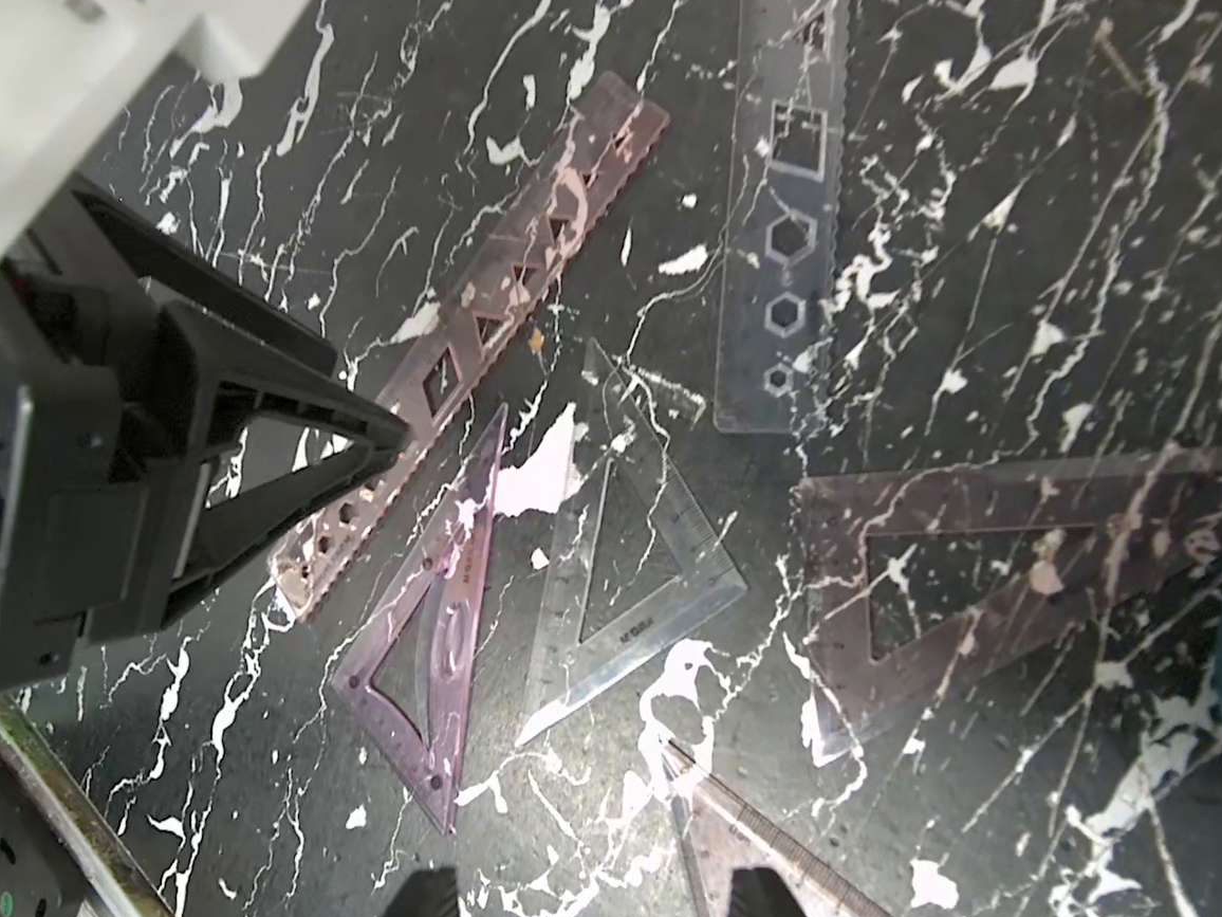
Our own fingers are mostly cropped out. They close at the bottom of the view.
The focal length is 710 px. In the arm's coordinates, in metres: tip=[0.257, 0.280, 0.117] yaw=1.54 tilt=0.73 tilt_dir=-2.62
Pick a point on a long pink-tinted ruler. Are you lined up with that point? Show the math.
Long pink-tinted ruler: at (614, 127)
Spot straight below the gripper: (771, 757)
Error right in the picture ≈ -0.045 m
Error up in the picture ≈ 0.181 m
Picture right, in the arm's axes = (cos(yaw), sin(yaw)) = (cos(1.54), sin(1.54)) = (0.031, 1.000)
Picture up, in the arm's axes = (-sin(yaw), cos(yaw)) = (-1.000, 0.031)
Move = error right × picture right + error up × picture up = -0.045 × (0.031, 1.000) + 0.181 × (-1.000, 0.031) = (-0.182, -0.039) m
New position = tip + move = (0.257, 0.280) + (-0.182, -0.039) = (0.075, 0.241) m
Length of the move = √((-0.182)² + (-0.039)²) = 0.186 m
Lined up (within 0.02 m)? 0.186 ≥ 0.02, so no
